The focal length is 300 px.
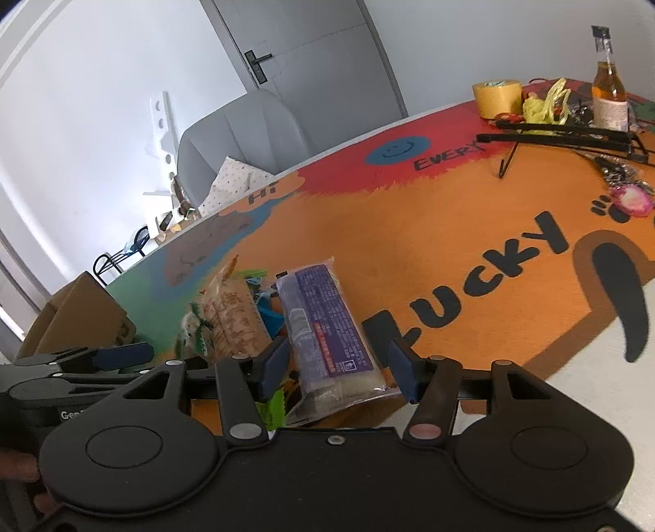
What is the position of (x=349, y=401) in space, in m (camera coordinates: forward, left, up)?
(0.143, -0.007, -0.065)

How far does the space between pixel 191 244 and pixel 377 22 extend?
5.755ft

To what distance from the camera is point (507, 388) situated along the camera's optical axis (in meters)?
0.069

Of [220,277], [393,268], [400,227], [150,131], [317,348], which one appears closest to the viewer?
[317,348]

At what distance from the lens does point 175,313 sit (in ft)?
1.034

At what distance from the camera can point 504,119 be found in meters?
0.336

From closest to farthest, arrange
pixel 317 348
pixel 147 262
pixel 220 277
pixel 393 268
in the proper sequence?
1. pixel 317 348
2. pixel 220 277
3. pixel 393 268
4. pixel 147 262

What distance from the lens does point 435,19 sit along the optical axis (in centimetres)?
87.9

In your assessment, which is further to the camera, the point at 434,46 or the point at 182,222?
the point at 182,222

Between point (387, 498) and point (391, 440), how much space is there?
16mm

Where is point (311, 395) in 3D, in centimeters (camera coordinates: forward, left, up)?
(14.6, 1.2, -6.3)

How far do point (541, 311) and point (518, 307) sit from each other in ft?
0.051

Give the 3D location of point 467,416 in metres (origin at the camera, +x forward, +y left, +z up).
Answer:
(0.127, -0.064, -0.071)

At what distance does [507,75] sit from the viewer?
2.397 ft

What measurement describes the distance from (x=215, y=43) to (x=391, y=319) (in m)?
1.939

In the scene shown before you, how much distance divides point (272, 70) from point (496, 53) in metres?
1.307

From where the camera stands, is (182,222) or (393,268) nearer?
(393,268)

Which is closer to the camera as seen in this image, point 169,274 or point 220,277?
point 220,277

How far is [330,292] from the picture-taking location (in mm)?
203

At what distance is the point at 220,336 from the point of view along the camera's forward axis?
18.6 cm

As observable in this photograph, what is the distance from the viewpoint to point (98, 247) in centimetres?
187.8

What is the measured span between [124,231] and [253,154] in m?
1.539

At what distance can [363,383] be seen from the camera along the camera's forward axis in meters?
0.147
